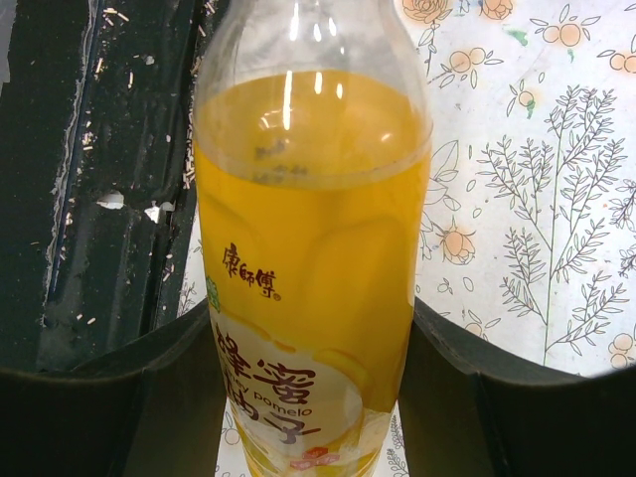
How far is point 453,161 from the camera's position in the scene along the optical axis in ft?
0.714

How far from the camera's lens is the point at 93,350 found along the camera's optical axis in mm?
238

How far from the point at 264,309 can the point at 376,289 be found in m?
0.023

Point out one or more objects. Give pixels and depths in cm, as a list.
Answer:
- yellow drink bottle (309, 277): 7.3 cm

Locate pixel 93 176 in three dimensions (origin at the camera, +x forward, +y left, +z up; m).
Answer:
(0.243, 0.141, 0.042)

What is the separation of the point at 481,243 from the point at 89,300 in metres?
0.235

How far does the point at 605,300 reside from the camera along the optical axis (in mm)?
206

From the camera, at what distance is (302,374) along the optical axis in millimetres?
87

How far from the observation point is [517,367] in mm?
73

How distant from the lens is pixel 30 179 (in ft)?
0.799

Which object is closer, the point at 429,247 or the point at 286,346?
the point at 286,346

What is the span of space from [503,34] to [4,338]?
1.145ft

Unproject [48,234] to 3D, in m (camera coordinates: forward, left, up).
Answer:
(0.241, 0.169, 0.006)

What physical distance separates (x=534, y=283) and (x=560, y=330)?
28 millimetres

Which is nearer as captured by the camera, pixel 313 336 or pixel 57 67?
pixel 313 336

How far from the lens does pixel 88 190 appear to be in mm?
243

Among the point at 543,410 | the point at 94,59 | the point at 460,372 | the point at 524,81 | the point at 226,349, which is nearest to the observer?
the point at 543,410

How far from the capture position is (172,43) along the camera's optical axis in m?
0.246
